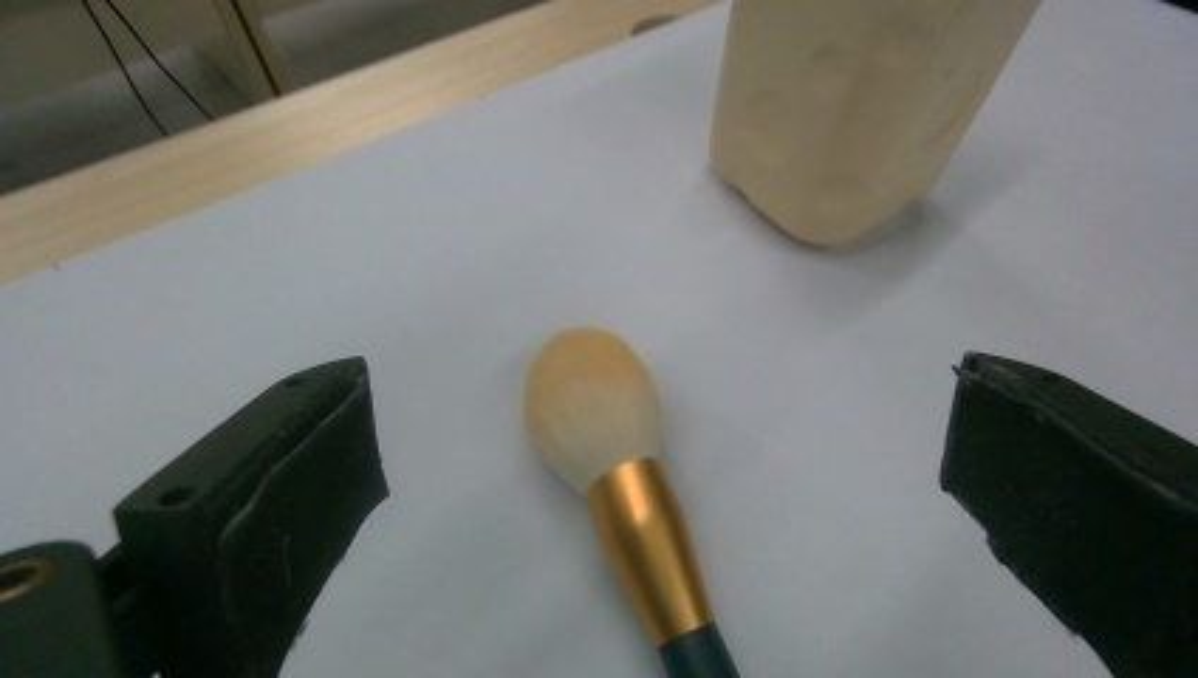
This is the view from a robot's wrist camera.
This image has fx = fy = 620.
depth of the gold ferrule at (631, 495)
I need it in metres.

From the lens, the gold ferrule at (631, 495) is about 0.168 metres away.

depth of the makeup brush at (589, 388)
I need it in metres.

From the lens, the makeup brush at (589, 388) is about 0.177 metres away.

depth of the dark handle at (704, 648)
I need it in metres.

From the lens, the dark handle at (704, 648) is about 0.153 metres away.

